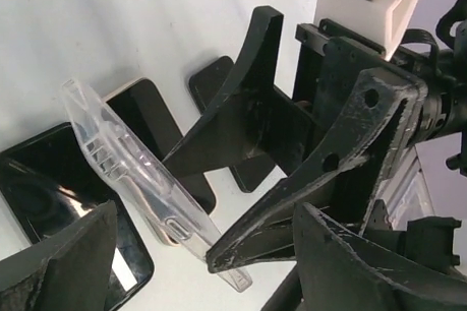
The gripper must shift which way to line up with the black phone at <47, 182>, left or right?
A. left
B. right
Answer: A.
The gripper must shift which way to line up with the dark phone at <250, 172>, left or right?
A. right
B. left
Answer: A.
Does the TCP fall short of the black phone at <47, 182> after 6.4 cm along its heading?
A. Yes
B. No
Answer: A.
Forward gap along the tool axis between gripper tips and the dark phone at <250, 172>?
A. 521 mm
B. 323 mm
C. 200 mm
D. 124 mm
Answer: C.
